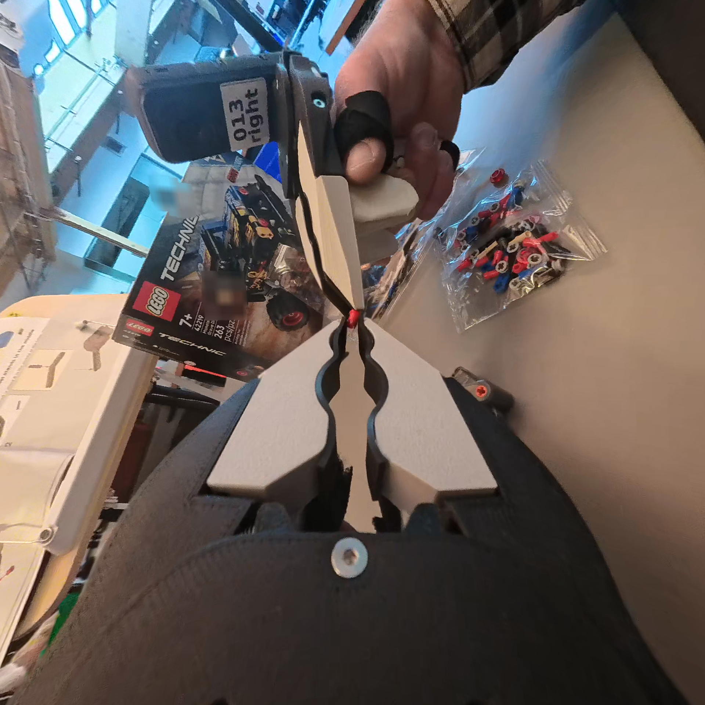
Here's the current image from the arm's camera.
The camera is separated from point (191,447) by 2.9 in.
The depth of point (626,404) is 5.1 in.
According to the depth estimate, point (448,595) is 1.8 in from the camera.
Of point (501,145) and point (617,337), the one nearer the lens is point (617,337).
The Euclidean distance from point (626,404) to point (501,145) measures 8.6 in.
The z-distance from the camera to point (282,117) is 7.0 in.
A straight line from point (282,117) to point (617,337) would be 8.6 in long.
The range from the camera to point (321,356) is 4.1 in.
